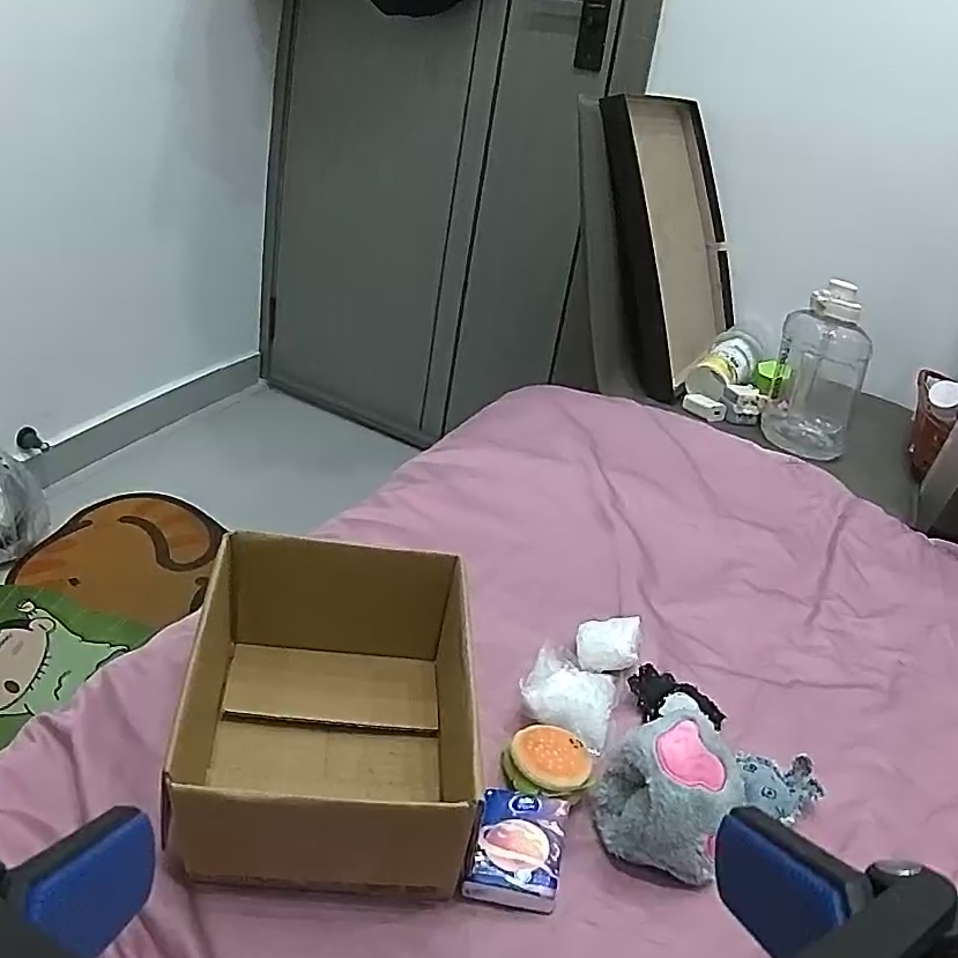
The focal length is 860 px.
breadth of the burger toy = 55 millimetres
proximity winner the empty cardboard box vs the pink bedspread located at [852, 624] = the empty cardboard box
lens-to-tissue pack distance = 464 millimetres
the pink bedspread to the empty cardboard box located at [320, 728] dist = 455 millimetres
distance from camera to the burger toy = 510 millimetres
